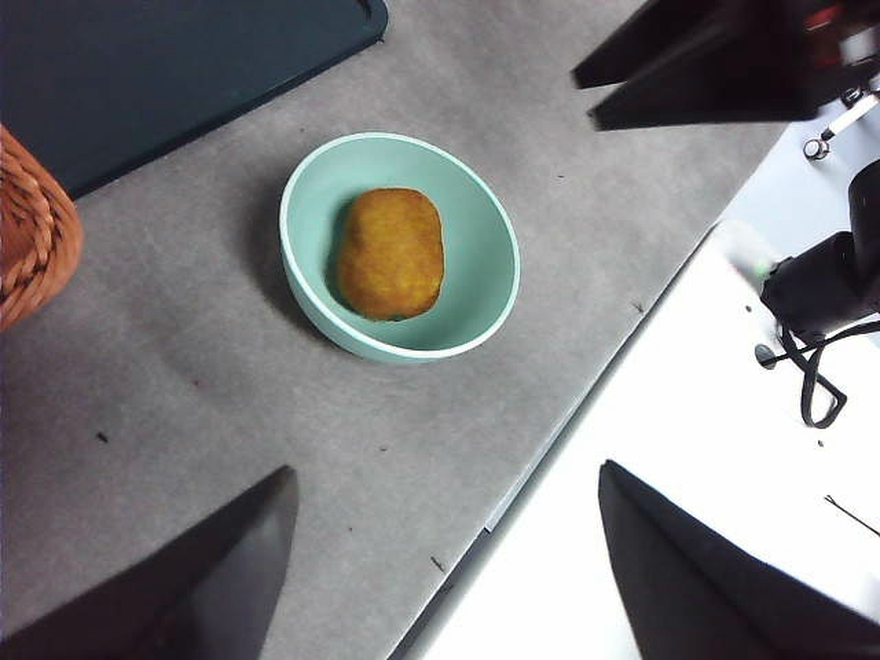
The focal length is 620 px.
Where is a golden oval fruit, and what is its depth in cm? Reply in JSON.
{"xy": [392, 253], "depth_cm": 30.5}
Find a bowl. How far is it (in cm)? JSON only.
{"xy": [305, 205], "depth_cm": 30.6}
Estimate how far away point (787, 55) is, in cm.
19.2
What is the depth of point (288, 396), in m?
0.30
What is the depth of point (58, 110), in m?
0.30
